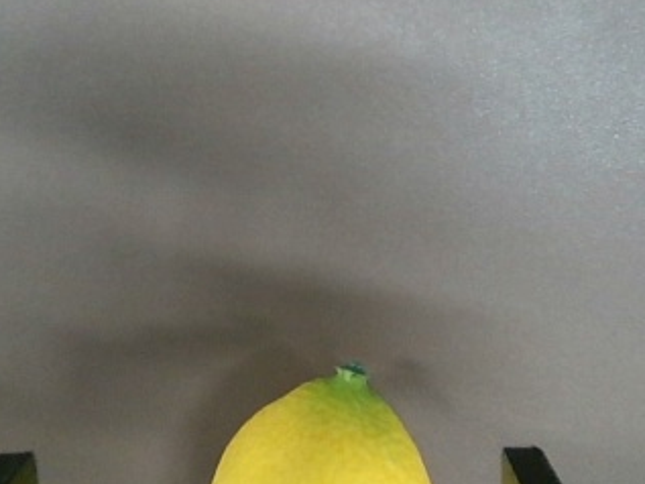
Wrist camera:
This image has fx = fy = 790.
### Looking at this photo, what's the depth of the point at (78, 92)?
About 22.9 cm

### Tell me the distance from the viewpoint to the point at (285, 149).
About 22.8 cm

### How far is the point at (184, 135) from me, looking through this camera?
About 22.9 cm

